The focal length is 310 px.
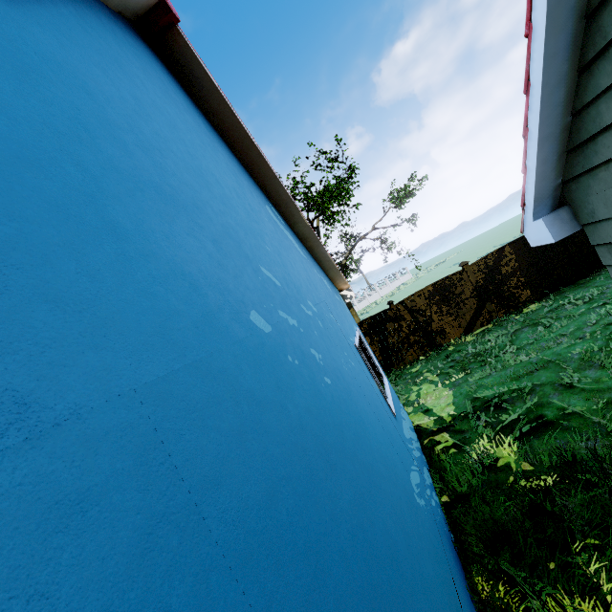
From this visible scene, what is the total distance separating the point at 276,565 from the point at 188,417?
534 mm

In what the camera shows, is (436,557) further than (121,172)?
Yes

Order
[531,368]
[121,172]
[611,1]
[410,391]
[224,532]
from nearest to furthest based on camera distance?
[224,532] < [121,172] < [611,1] < [531,368] < [410,391]

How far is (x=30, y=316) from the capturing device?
656mm

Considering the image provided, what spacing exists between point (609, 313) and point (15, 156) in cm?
1086

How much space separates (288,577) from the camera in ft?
3.16

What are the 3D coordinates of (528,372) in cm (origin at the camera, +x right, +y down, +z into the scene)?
(519, 155, 715)

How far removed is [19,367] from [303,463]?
1179 millimetres

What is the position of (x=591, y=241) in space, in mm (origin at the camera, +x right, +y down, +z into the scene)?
(3075, -695, 3297)

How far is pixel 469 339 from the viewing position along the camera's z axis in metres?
11.1

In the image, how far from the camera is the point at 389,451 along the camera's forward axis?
3.34 m

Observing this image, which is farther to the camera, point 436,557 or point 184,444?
point 436,557

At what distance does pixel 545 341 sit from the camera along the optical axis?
8.13 meters

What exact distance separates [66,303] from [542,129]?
12.5ft

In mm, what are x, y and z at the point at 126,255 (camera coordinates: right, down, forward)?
(-611, -171, 1043)

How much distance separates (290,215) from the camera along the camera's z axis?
5254 mm

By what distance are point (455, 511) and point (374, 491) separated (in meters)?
3.32

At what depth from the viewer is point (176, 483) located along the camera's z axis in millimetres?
774

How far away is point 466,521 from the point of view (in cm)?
445

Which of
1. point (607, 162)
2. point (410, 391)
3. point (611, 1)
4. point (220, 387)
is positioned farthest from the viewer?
point (410, 391)

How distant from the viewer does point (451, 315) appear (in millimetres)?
11828

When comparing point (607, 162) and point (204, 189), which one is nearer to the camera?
point (204, 189)

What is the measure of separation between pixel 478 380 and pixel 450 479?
144 inches
